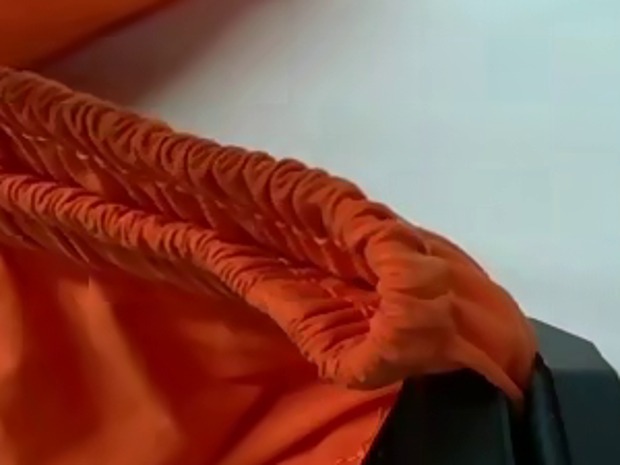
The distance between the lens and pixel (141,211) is 9.9 cm.
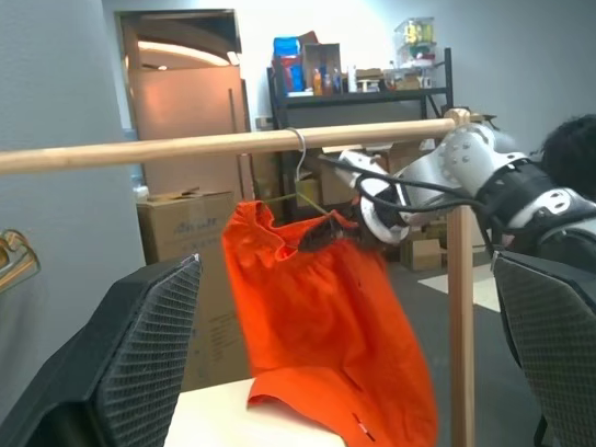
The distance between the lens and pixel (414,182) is 38.9 cm.
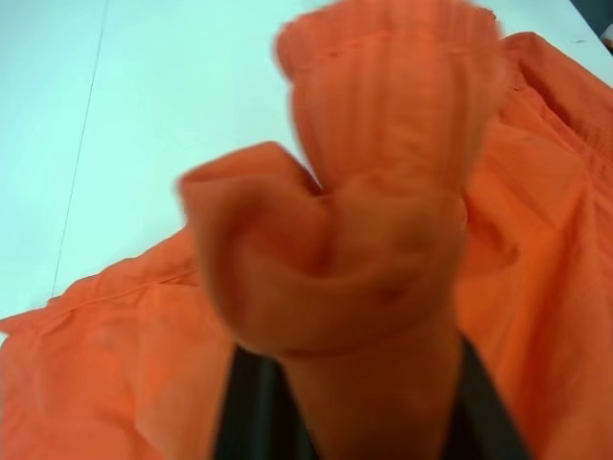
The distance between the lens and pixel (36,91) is 35.7 cm.
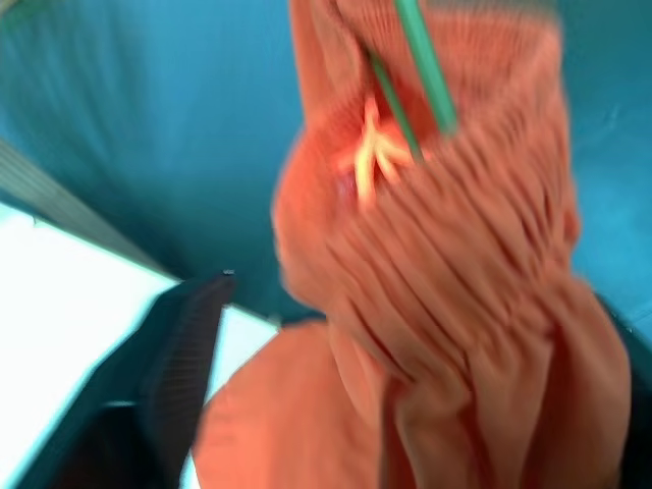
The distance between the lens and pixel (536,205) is 6.7 cm.
